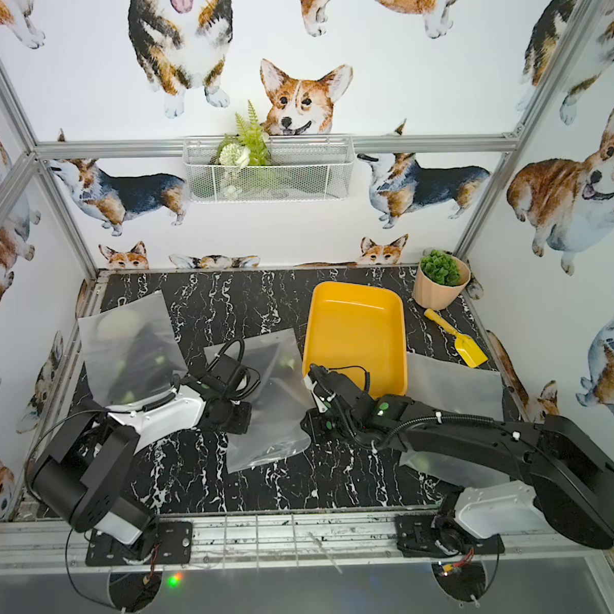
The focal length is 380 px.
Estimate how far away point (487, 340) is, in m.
1.12
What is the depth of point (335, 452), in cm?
87.1
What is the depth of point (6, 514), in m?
0.83
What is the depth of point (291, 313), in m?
1.14
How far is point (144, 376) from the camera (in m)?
0.96
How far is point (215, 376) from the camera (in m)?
0.74
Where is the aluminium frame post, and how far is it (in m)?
(28, 169), 0.920 m
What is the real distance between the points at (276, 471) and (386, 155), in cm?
82.6
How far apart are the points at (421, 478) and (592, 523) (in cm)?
43.8
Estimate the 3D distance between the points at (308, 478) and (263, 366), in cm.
27.9
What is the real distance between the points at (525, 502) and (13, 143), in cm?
119.9
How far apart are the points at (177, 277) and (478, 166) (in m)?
0.92
